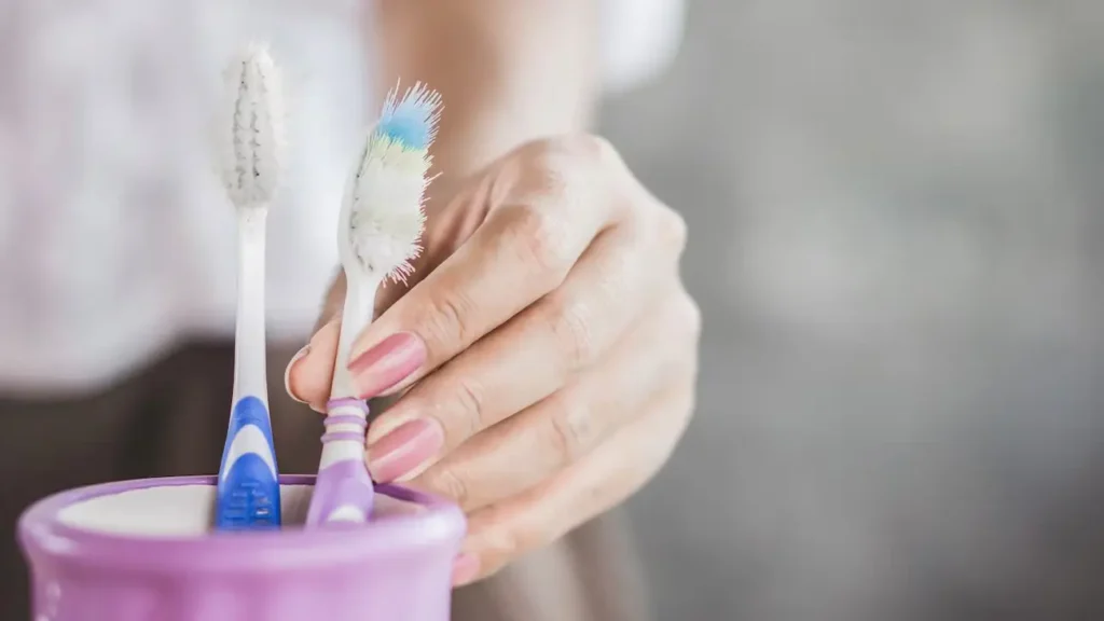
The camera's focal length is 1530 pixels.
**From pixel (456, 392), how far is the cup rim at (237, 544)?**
113 mm

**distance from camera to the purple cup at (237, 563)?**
276 mm

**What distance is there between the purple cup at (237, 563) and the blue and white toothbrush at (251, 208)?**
105 mm

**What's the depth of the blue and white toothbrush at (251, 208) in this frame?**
355 mm

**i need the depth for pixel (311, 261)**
512 mm

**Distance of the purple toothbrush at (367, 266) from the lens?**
354 mm

